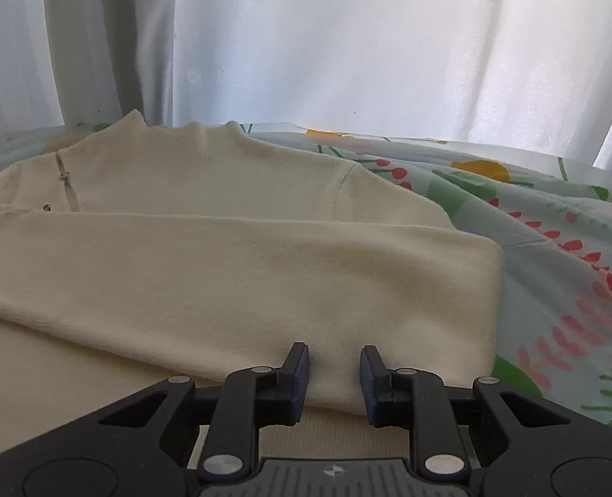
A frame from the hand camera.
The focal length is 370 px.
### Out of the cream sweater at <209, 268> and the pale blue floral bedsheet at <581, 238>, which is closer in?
The cream sweater is in front.

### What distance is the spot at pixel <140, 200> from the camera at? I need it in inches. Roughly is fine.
I'd estimate 10 inches.

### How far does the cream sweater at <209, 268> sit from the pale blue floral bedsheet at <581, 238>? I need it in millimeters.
Roughly 264 millimeters in a straight line.

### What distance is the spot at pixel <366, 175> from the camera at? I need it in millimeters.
It's 274 millimeters away.

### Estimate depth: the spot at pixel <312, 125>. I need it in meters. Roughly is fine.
The spot at pixel <312, 125> sits about 0.41 meters away.

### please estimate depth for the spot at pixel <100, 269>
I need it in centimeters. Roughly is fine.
20 centimeters, roughly.

